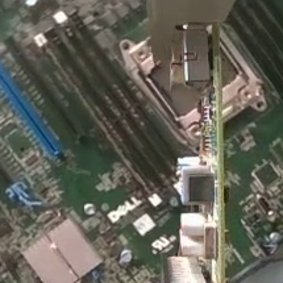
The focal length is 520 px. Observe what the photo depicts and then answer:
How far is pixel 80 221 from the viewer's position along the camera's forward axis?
38.6 cm

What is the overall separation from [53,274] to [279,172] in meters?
0.184

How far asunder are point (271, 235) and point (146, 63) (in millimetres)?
157

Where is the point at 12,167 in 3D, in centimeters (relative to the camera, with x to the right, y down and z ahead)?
(-9.6, 2.0, 39.1)

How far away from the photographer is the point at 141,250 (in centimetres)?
38.4

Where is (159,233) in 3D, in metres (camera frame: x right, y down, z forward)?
(0.014, 0.069, 0.385)

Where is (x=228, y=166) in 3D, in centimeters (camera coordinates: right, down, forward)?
(6.5, 1.9, 38.7)

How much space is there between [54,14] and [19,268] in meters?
0.190

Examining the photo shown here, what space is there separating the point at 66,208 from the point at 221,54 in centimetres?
16.3

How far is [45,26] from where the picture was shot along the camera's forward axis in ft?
1.302

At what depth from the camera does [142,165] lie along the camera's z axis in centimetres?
38.6

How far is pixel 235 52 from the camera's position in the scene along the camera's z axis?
0.392m

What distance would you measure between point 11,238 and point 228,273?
0.541 feet

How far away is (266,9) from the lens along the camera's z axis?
394 millimetres

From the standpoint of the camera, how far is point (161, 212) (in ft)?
1.265

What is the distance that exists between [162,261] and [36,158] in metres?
0.121

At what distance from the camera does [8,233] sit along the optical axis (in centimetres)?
38.6

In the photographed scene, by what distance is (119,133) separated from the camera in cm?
38.7
